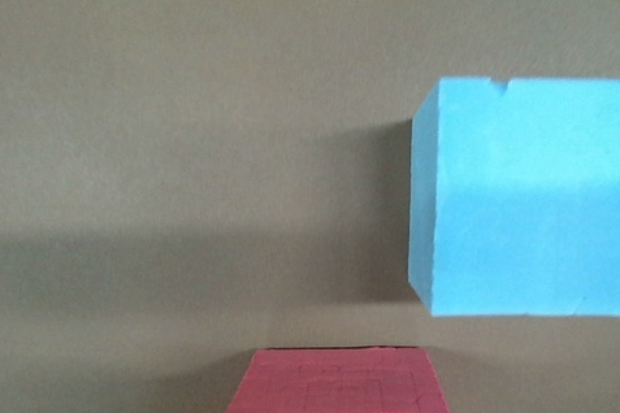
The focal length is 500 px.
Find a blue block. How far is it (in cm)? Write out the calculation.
Pixel: (543, 174)
Edge pixels: (541, 314), (544, 79)
Size in the image = √((544 - 541)² + (314 - 79)²) = 235 px
Real size ≈ 5.9 cm
Distance = focal length × real size / size in the image = 500 × 5.9 / 235 = 12.6 cm
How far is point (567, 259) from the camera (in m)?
0.13
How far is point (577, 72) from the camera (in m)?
0.18
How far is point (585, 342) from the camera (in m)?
0.19
